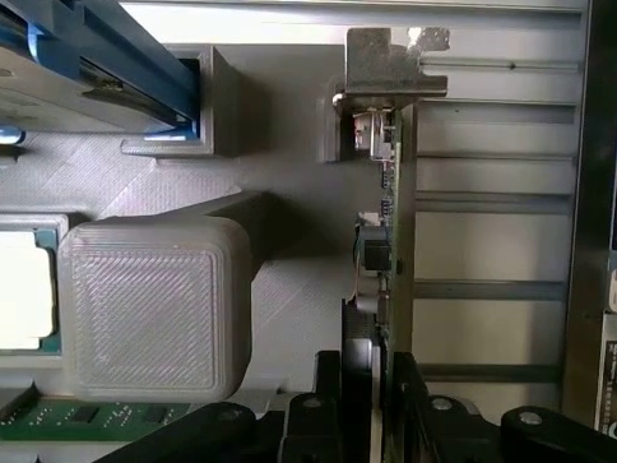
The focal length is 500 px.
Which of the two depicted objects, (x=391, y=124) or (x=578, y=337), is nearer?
(x=391, y=124)

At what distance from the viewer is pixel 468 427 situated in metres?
0.096

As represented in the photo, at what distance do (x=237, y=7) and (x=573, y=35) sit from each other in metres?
0.145

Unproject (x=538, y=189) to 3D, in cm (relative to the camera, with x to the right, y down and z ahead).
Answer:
(10.2, -1.9, 21.9)

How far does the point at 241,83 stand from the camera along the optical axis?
8.29 inches

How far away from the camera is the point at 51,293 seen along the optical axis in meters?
0.207

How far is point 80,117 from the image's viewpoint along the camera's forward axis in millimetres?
167

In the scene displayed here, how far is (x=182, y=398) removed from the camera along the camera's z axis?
7.9 centimetres

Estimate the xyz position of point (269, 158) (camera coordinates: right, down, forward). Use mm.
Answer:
(-16, -31, 214)

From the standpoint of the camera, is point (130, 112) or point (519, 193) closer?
point (130, 112)

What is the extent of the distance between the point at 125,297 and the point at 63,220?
15.0 centimetres

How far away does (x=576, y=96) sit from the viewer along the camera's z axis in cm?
21.3

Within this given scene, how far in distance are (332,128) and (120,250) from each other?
0.112 meters

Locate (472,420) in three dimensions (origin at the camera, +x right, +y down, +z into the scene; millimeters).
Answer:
(33, 38, 101)

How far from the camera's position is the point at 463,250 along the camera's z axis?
0.733 feet

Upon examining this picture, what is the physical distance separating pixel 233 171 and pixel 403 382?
122 millimetres

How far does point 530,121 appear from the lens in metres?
0.216

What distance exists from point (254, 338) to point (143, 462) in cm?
13.7

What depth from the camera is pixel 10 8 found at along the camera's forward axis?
7.1 centimetres

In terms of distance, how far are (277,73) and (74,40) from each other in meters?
0.128

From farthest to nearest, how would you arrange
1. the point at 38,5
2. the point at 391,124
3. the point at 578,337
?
1. the point at 578,337
2. the point at 391,124
3. the point at 38,5

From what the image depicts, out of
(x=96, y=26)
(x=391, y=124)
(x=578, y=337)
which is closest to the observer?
(x=96, y=26)

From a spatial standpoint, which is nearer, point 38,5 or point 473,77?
point 38,5
